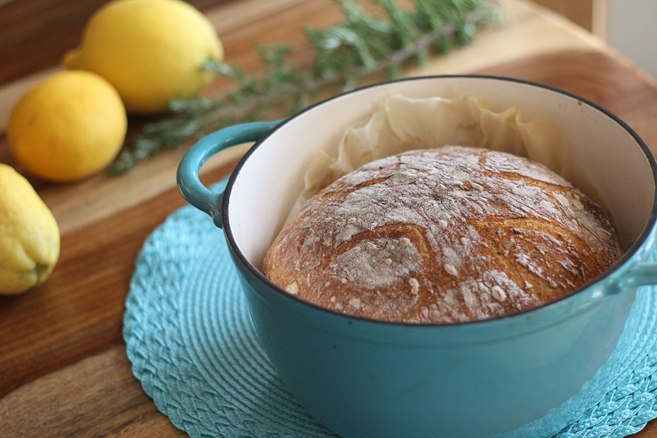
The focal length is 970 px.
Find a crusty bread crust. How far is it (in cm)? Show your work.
Position in the image: (442, 238)
Endpoints: (266, 254), (613, 227)
Apparent size = sqrt((613 - 266)**2 + (254 - 227)**2) = 348 px
Physical size ~ 17.0 cm
Distance = focal length * physical size / apparent size = 970 * 17.0 / 348 = 47.4 cm
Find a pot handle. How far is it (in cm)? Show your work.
Position in the image: (203, 155)
Endpoints: (188, 201), (251, 122)
Apparent size = sqrt((251 - 188)**2 + (201 - 122)**2) = 101 px
Physical size ~ 5.4 cm
Distance = focal length * physical size / apparent size = 970 * 5.4 / 101 = 51.9 cm
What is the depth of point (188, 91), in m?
0.767
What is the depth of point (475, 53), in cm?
78.3
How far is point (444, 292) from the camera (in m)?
0.446
